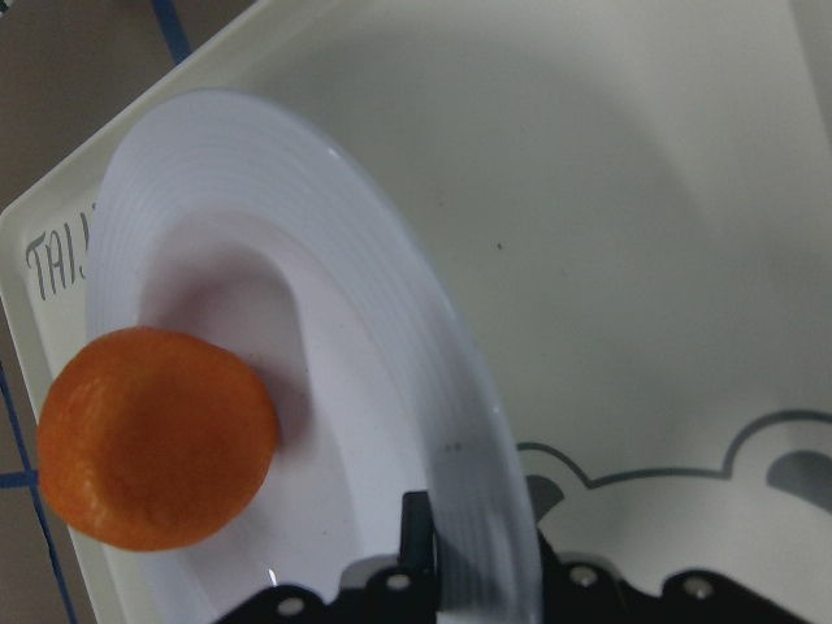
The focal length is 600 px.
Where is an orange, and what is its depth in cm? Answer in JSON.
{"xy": [157, 429], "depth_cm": 17.0}
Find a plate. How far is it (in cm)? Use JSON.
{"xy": [243, 234], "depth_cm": 16.8}
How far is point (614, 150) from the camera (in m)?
0.149
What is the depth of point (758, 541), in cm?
14.7
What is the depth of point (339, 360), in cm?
18.4
